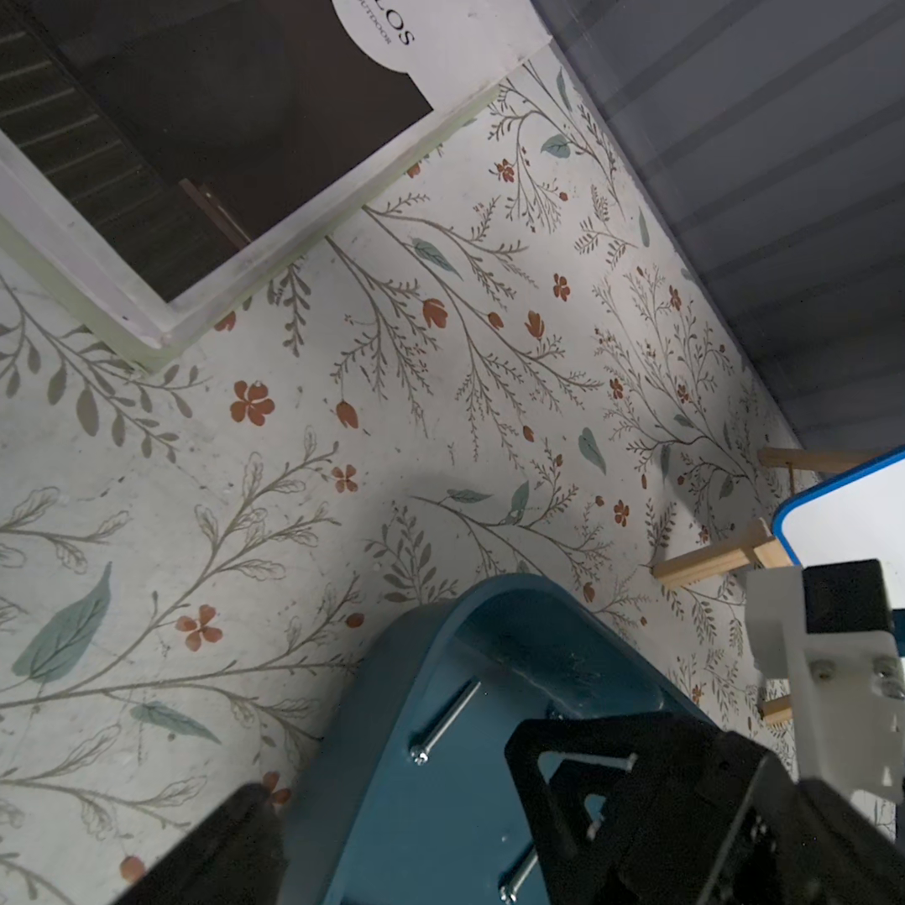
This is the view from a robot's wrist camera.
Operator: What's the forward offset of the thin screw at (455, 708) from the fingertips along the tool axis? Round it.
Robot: 12 centimeters in the pointing direction.
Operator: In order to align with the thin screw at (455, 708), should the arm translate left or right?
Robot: Going by the photo, left.
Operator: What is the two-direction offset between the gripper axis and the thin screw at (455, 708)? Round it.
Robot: Move the gripper 3 centimeters left and 11 centimeters down.
